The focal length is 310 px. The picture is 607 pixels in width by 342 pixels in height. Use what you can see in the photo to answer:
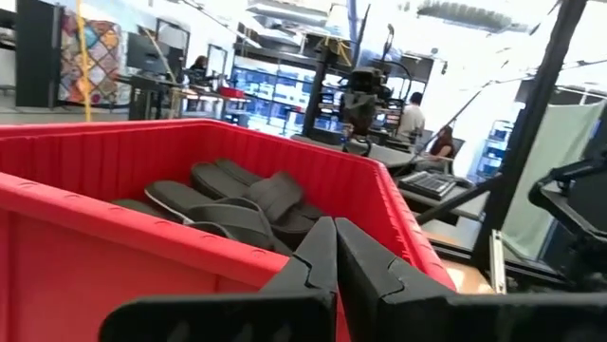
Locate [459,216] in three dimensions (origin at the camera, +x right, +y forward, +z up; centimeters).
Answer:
(49.8, 99.0, -13.5)

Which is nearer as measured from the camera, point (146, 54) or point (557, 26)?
point (557, 26)

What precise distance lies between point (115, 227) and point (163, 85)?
5.119 metres

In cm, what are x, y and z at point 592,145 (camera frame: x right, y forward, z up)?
(271.1, 287.3, 27.1)

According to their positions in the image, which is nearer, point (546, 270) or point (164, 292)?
point (164, 292)

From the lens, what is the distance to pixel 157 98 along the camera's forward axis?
4.897 m

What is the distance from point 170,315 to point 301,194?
2.049 feet

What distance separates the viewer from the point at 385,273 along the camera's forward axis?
2.62 inches

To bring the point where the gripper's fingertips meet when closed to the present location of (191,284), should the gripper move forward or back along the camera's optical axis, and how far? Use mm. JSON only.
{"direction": "forward", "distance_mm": 84}

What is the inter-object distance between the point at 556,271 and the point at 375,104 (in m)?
0.674

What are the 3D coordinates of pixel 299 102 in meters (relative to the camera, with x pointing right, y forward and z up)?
(-0.134, 6.179, 1.453)

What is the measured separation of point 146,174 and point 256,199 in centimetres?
19.8

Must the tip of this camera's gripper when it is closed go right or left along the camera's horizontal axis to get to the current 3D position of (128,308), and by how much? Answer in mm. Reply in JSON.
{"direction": "left", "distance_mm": 31}

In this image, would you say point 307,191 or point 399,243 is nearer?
point 399,243

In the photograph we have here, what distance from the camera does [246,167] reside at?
715mm

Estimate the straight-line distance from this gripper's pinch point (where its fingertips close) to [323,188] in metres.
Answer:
0.584

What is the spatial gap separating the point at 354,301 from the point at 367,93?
608 millimetres

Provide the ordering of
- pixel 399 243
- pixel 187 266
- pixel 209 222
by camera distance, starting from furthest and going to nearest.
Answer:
pixel 209 222, pixel 399 243, pixel 187 266

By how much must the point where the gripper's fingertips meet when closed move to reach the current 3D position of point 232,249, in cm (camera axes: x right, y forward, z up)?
(-5.5, 7.8, -2.7)

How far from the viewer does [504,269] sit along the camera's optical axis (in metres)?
0.681

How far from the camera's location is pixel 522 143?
2.239 ft

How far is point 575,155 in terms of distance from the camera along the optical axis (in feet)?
10.056

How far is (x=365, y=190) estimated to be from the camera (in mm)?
609

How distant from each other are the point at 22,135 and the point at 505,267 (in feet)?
3.083

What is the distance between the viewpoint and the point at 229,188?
0.560 meters

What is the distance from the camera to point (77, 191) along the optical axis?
1.305ft

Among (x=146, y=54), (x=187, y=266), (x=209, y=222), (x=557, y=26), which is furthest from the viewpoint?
(x=146, y=54)
